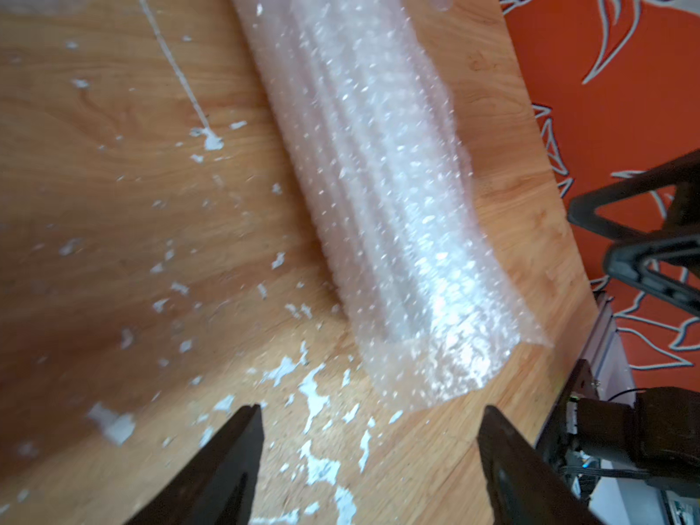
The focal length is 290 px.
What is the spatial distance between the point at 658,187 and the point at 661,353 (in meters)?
0.564

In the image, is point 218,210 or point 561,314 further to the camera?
point 561,314

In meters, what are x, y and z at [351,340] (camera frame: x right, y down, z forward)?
(0.002, 0.051, 0.209)

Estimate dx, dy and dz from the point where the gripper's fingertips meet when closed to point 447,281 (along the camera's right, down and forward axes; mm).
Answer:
(47, -38, 64)

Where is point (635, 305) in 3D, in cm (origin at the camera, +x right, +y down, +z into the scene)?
(54.8, 7.7, 52.4)

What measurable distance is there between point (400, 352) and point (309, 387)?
0.062 meters

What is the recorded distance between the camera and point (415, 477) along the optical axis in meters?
0.219

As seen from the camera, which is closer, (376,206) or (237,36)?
(376,206)

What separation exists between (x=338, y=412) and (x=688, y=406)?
1.243ft

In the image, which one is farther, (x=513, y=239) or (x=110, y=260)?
(x=513, y=239)

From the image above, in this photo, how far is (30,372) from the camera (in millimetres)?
126

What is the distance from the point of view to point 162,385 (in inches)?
5.81

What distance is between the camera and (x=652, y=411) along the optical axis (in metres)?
0.302

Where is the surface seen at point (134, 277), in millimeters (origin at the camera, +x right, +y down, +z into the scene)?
(-102, 6, 148)

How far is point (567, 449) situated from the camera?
0.334 m

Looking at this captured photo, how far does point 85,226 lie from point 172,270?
1.49 inches

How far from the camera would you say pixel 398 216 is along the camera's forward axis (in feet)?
0.514

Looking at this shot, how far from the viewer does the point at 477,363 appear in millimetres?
165

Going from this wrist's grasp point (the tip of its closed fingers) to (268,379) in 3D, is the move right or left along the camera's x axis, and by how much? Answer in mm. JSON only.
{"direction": "left", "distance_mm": 53}

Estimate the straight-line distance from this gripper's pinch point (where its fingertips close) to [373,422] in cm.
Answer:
12.5

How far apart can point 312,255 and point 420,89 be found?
11.8 cm

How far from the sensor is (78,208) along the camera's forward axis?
0.463 ft

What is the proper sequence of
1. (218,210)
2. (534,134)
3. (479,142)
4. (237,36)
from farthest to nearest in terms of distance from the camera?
(534,134), (479,142), (237,36), (218,210)

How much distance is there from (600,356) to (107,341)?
2.076 ft

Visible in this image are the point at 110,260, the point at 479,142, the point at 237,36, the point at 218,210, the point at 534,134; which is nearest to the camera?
the point at 110,260

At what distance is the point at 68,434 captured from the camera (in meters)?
0.129

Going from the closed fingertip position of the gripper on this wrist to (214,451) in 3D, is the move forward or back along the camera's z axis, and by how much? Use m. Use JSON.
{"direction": "back", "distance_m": 0.018}
